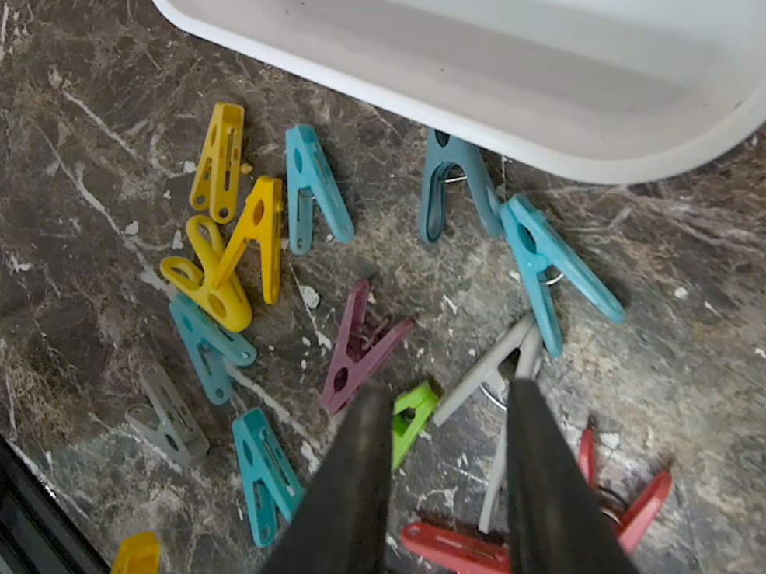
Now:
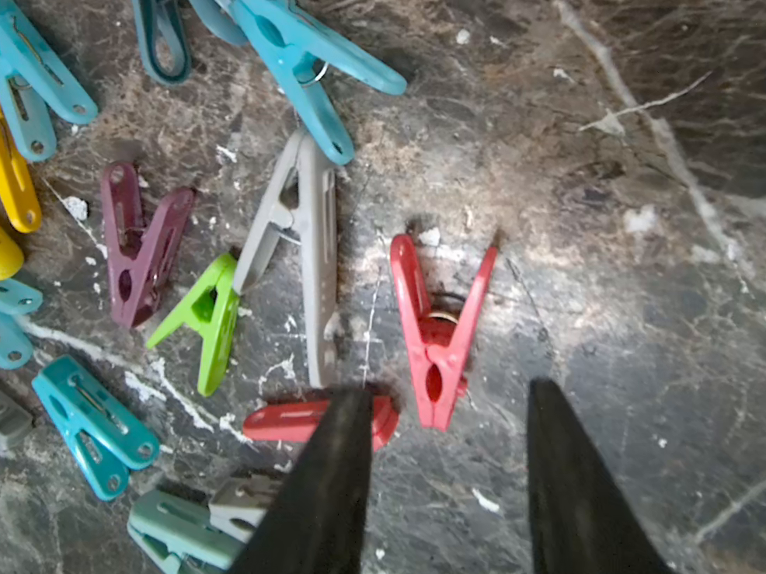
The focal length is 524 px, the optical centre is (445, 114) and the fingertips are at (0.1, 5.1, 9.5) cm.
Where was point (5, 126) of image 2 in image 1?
[284, 221]
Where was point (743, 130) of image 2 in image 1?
out of view
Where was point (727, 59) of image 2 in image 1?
out of view
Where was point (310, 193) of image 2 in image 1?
[525, 372]
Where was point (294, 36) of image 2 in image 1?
[545, 250]
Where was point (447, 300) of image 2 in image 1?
[611, 498]
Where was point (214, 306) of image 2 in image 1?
[409, 424]
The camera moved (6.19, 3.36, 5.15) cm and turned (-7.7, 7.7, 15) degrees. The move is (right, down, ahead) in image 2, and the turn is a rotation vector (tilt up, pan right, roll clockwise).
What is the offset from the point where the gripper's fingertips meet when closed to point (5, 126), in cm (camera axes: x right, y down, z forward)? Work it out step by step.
Match in image 1: (284, 221)
Lens distortion: small
Without the rotation = (284, 221) rotated by (7.7, -7.7, -15) degrees = (234, 201)
Shift in x = 234 - 5 = 229 px
Pixels from centre = 234 - 445 = -211 px
Depth = (focal length · move right - pixels from centre · move ahead) / shift = (524 · 6.19 - (-211) · 5.15) / 229 = (3243.56 - (-1086.65)) / 229 = 4330.21 / 229 = 18.9 cm
Right of the camera = (x - centre x) · depth / focal length = (5 - 445) · 18.9 / 524 = -15.9 cm
Down from the camera = (y - centre y) · depth / focal length = (126 - 114) · 18.9 / 524 = 0.4 cm
From the fingertips = (right, down, depth) - fingertips = (-15.9, 0.4, 18.9) - (0.1, 5.1, 9.5) = (-16.0, -4.7, 9.4) cm
If I closed now, would that point be between the fingertips? no
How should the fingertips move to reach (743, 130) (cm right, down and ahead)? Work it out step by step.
Match in image 1: out of view, so can't triangulate
Depth by eye ≈ 13.3 cm
Right of the camera = (x - centre x) · depth / focal length = (743 - 445) · 13.3 / 524 = 7.6 cm
Down from the camera = (y - centre y) · depth / focal length = (130 - 114) · 13.3 / 524 = 0.4 cm
From the fingertips = (right, down, depth) - fingertips = (7.6, 0.4, 13.3) - (0.1, 5.1, 9.5) = (7.5, -4.7, 3.8) cm
If I closed now, would that point be between the fingertips? no
